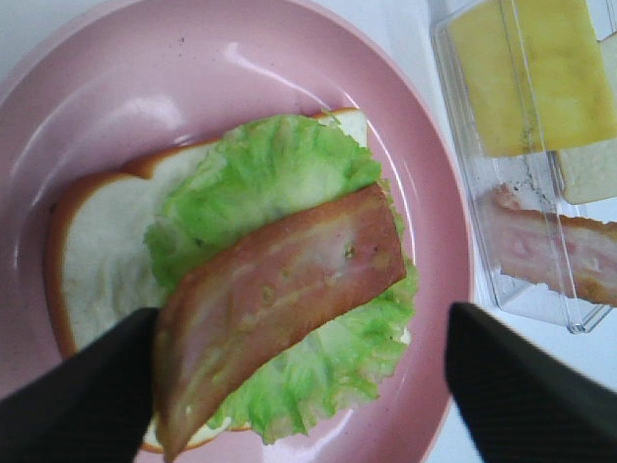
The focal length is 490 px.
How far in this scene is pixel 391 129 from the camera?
222 millimetres

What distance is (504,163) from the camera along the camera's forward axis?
0.868ft

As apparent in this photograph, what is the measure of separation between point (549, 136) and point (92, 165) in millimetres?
205

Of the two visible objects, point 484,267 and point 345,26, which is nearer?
point 345,26

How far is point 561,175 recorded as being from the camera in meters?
0.34

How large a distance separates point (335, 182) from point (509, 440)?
11.8 centimetres

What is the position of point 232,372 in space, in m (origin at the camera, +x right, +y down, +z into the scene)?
(-0.020, 0.037, 0.131)

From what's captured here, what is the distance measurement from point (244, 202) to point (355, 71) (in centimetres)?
8.2

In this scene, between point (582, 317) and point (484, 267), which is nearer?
point (582, 317)

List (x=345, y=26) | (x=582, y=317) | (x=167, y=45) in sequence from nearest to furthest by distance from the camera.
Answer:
(x=167, y=45), (x=345, y=26), (x=582, y=317)

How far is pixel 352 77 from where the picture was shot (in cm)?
20.8

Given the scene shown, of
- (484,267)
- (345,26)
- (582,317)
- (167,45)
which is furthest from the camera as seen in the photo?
(484,267)

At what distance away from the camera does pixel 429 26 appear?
27.3cm

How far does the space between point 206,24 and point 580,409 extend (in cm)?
15.9

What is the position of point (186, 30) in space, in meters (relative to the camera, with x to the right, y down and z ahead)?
(-0.043, -0.071, 0.168)

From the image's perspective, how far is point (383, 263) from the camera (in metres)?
0.20

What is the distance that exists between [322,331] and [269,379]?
2.7 cm

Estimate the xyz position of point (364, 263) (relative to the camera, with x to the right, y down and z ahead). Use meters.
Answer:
(0.022, 0.013, 0.193)

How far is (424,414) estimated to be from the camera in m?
0.22

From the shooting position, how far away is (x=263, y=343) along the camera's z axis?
0.14 metres

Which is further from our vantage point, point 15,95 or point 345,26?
point 345,26

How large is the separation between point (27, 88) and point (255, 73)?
87mm

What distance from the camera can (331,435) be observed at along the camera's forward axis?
0.21 meters
